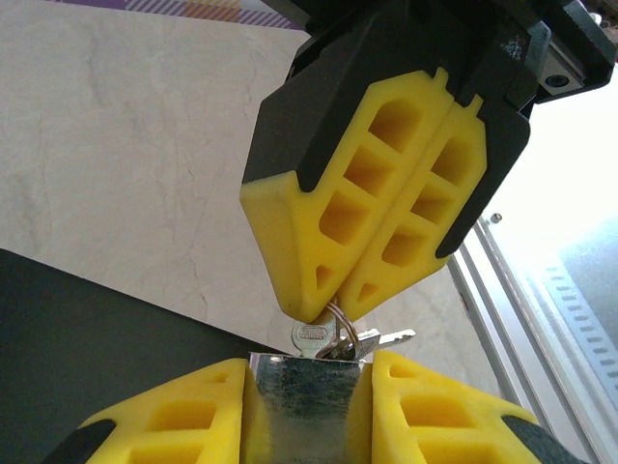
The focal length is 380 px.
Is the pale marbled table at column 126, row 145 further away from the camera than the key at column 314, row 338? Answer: Yes.
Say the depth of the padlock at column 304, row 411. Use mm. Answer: 79 mm.
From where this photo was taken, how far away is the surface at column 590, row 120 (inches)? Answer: Somewhere near 24 in.
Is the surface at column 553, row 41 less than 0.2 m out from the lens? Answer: Yes.
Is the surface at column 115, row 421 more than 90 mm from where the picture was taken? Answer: No.
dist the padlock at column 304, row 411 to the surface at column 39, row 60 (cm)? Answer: That's roughly 52 cm.
